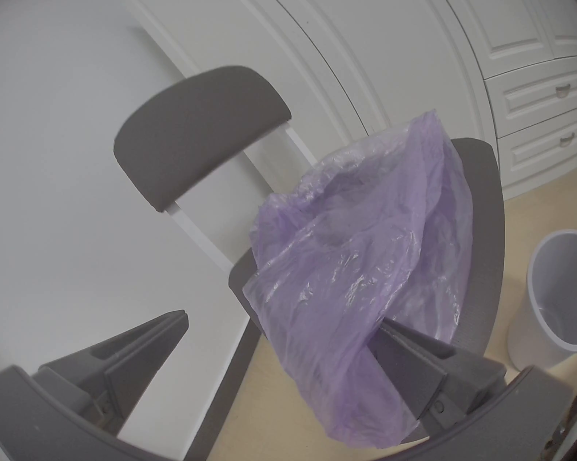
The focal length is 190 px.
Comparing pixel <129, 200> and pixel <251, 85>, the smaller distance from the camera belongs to pixel <251, 85>.
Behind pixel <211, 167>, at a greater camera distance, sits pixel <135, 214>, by 0.144 meters.
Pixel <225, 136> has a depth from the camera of 0.337 meters.
